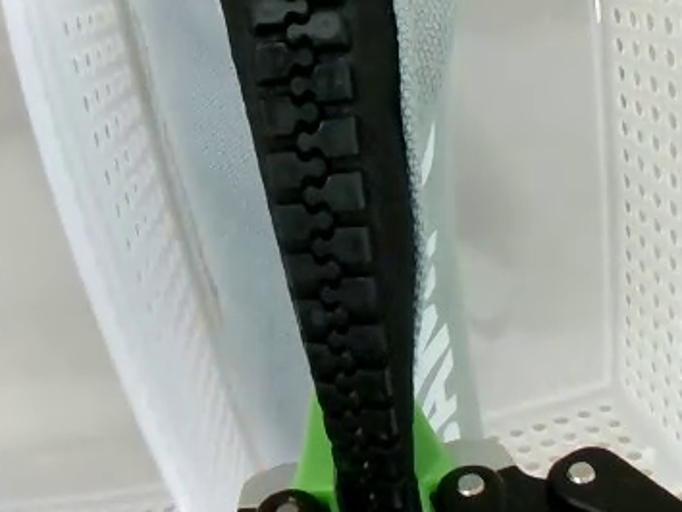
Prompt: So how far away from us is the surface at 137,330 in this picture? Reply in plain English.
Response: The z-distance from the camera to the surface at 137,330 is 23.9 cm.

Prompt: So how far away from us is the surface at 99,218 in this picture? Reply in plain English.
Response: The z-distance from the camera to the surface at 99,218 is 21.8 cm.

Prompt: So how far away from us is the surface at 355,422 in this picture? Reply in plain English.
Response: The z-distance from the camera to the surface at 355,422 is 11.2 cm.

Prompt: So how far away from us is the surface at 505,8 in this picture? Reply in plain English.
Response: The z-distance from the camera to the surface at 505,8 is 26.5 cm.

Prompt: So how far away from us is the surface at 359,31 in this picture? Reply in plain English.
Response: The z-distance from the camera to the surface at 359,31 is 9.3 cm.

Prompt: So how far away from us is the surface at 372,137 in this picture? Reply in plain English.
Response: The z-distance from the camera to the surface at 372,137 is 9.8 cm.

